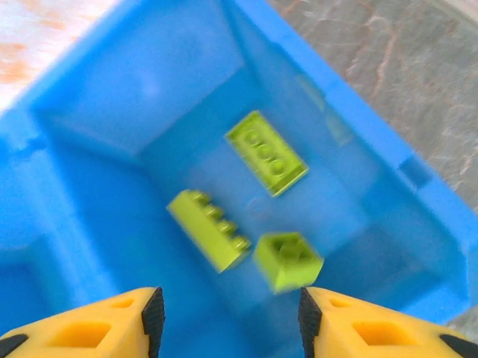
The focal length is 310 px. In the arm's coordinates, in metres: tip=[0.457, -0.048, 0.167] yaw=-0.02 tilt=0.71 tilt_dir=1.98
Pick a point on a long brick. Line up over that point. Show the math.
Long brick: pixel (209, 229)
Where the gripper would land: (285, 272)
Offset right in the picture ≈ -0.056 m
Offset up in the picture ≈ 0.027 m
Picture right, in the arm's axes = (cos(yaw), sin(yaw)) = (cos(-0.02), sin(-0.02)) = (1.000, -0.020)
Picture up, in the arm's axes = (-sin(yaw), cos(yaw)) = (0.020, 1.000)
Move = offset right · picture right + offset up · picture up = -0.056 · (1.000, -0.020) + 0.027 · (0.020, 1.000) = (-0.055, 0.028) m
Target = tip + move = (0.457, -0.048) + (-0.055, 0.028) = (0.402, -0.020) m
Length of the move = √((-0.055)² + 0.028²) = 0.062 m
Lined up already (within 0.02 m)? 0.062 ≥ 0.02, so no
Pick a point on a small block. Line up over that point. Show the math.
Small block: pixel (289, 261)
Where the gripper would land: (285, 272)
Offset right in the picture ≈ 0.001 m
Offset up in the picture ≈ 0.006 m
Picture right, in the arm's axes = (cos(yaw), sin(yaw)) = (cos(-0.02), sin(-0.02)) = (1.000, -0.020)
Picture up, in the arm's axes = (-sin(yaw), cos(yaw)) = (0.020, 1.000)
Move = offset right · picture right + offset up · picture up = 0.001 · (1.000, -0.020) + 0.006 · (0.020, 1.000) = (0.001, 0.006) m
Target = tip + move = (0.457, -0.048) + (0.001, 0.006) = (0.458, -0.042) m
Length of the move = √(0.001² + 0.006²) = 0.006 m
Lined up already (within 0.02 m)? 0.006 < 0.02, so yes
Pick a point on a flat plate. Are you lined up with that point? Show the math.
Flat plate: pixel (266, 153)
Where the gripper would land: (285, 272)
Offset right in the picture ≈ -0.019 m
Offset up in the picture ≈ 0.086 m
Picture right, in the arm's axes = (cos(yaw), sin(yaw)) = (cos(-0.02), sin(-0.02)) = (1.000, -0.020)
Picture up, in the arm's axes = (-sin(yaw), cos(yaw)) = (0.020, 1.000)
Move = offset right · picture right + offset up · picture up = -0.019 · (1.000, -0.020) + 0.086 · (0.020, 1.000) = (-0.017, 0.086) m
Target = tip + move = (0.457, -0.048) + (-0.017, 0.086) = (0.440, 0.038) m
Length of the move = √((-0.017)² + 0.086²) = 0.088 m
Lined up (within 0.02 m)? 0.088 ≥ 0.02, so no
